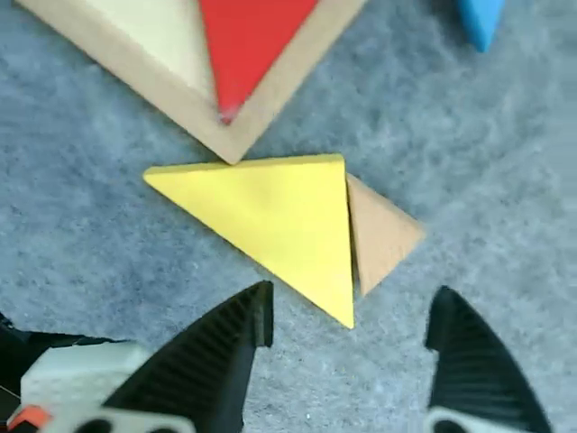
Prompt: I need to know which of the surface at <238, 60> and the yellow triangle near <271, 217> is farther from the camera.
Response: the yellow triangle near <271, 217>

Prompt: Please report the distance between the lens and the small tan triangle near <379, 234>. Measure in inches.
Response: 5.6 in

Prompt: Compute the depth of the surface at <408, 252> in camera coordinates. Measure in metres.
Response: 0.146 m

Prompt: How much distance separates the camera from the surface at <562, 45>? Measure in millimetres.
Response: 118 mm

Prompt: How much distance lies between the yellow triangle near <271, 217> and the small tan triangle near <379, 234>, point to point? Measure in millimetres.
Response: 38 mm

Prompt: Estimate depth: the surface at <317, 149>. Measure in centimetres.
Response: 13.7 cm

